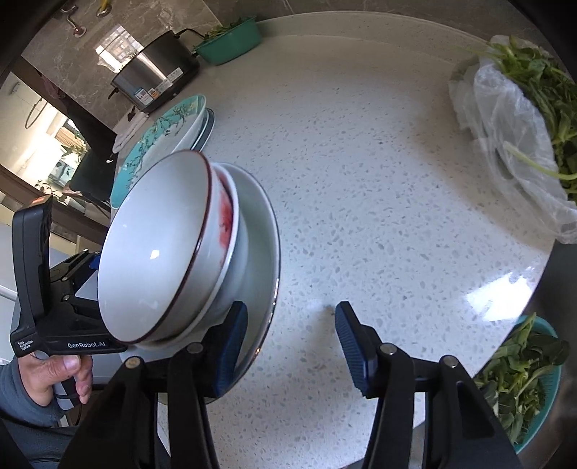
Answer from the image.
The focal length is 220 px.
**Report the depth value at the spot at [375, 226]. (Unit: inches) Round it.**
6 in

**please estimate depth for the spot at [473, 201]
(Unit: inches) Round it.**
5 in

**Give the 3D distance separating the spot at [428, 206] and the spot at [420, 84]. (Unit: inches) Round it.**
7 in

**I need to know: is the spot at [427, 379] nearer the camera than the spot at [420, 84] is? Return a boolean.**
true

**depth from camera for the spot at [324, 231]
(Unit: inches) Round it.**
6 in

